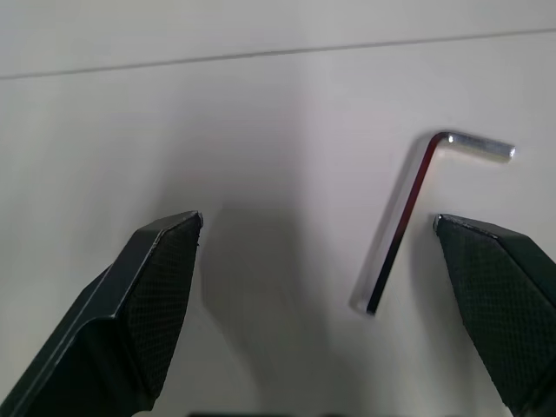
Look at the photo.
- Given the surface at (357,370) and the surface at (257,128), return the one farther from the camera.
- The surface at (257,128).
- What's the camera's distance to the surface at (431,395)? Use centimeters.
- 8.4 centimetres.
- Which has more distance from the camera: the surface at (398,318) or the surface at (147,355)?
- The surface at (398,318).
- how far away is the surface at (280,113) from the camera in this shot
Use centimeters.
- 12.3 centimetres.
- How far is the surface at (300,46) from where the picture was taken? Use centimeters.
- 13.6 centimetres.
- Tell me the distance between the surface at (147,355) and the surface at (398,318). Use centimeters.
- 6.3 centimetres.
